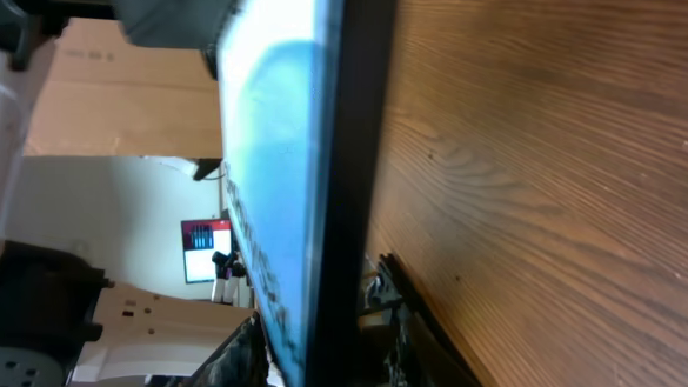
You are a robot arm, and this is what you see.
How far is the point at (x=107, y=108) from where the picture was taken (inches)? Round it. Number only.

29

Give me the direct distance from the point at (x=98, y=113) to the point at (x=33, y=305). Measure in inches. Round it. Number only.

23

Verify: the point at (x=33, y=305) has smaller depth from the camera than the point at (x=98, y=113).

Yes

